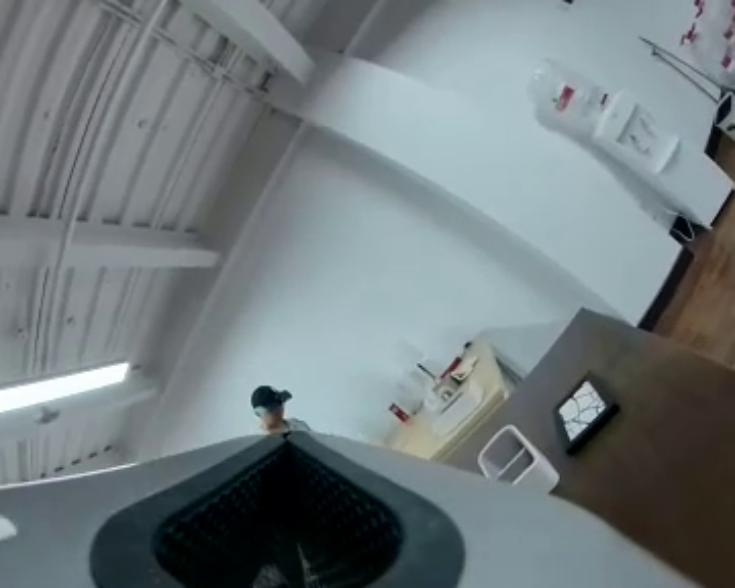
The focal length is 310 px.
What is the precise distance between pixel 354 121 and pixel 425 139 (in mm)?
477

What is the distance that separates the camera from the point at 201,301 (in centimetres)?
242.5

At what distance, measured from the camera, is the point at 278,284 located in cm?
233.4

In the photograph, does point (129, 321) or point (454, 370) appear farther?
point (129, 321)

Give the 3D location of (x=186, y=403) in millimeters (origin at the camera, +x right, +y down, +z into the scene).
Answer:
(-1765, 1134, 2664)

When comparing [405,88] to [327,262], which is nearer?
[405,88]

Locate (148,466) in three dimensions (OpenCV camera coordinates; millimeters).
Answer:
(-64, 55, 72)

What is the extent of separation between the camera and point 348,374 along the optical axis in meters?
2.227

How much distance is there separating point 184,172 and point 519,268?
7.726 feet

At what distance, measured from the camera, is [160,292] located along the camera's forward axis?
7.764ft

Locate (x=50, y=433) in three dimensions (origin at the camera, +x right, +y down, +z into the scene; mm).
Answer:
(-3030, 1474, 1901)

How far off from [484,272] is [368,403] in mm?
1183

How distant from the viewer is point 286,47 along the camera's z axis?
1.565 metres

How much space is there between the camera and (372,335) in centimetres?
216.3

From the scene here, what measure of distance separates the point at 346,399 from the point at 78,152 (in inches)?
94.16

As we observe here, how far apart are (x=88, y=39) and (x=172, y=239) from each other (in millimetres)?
1465

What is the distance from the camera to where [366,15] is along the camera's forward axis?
1.868 metres

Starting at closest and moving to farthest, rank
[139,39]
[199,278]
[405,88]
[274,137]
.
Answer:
[139,39]
[405,88]
[274,137]
[199,278]

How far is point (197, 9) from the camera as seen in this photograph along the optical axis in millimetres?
1132

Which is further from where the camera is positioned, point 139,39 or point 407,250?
point 407,250

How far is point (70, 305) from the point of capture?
1.573 meters

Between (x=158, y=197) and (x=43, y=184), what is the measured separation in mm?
816

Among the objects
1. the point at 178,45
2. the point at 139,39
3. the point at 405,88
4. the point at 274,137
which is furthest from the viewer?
the point at 274,137
